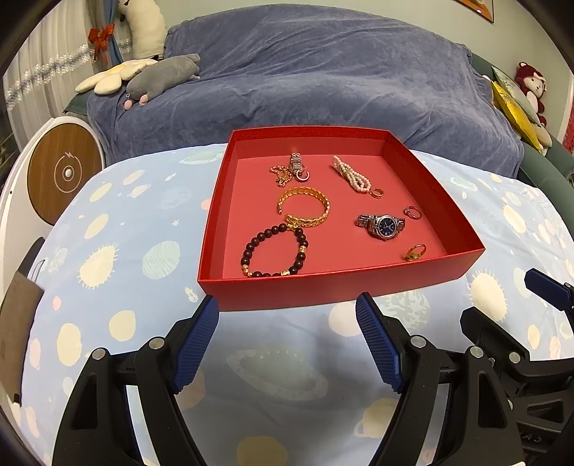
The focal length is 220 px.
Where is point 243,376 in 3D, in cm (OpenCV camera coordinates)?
(-3.2, 9.7, 13.5)

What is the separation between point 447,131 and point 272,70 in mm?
842

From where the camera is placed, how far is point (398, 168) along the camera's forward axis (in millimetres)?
281

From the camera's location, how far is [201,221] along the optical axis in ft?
0.765

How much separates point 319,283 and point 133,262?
0.640 feet

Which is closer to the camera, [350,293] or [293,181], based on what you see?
[350,293]

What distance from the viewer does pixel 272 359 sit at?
0.144m

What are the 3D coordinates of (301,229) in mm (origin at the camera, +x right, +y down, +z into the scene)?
(12, -11, 214)

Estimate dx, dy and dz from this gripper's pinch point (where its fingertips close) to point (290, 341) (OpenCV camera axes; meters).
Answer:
(0.002, 0.039, 0.023)

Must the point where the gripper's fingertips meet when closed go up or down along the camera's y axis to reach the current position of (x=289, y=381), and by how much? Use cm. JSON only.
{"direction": "down", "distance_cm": 6.4}

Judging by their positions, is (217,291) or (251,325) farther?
(251,325)

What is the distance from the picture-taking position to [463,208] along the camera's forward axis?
0.244 metres

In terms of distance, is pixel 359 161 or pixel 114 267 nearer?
pixel 114 267

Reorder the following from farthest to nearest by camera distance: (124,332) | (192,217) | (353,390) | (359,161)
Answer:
1. (359,161)
2. (192,217)
3. (124,332)
4. (353,390)

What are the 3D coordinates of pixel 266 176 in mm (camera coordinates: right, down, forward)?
(-29, -84, 282)

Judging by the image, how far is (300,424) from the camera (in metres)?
0.112

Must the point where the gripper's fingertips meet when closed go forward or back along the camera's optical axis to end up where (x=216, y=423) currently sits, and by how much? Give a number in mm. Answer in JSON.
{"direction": "back", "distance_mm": 21}

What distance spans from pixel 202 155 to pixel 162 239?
0.177m

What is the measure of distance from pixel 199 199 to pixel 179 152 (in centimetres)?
16.4

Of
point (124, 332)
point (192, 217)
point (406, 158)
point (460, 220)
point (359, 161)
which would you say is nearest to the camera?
point (124, 332)

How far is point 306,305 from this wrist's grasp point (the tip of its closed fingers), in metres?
0.044

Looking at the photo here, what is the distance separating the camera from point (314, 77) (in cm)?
74.6

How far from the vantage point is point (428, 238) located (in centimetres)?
21.3

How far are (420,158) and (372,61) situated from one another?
0.918 m

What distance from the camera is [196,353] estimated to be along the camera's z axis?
0.077 m

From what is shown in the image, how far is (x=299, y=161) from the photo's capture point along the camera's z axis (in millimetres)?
287

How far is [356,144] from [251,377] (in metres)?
0.328
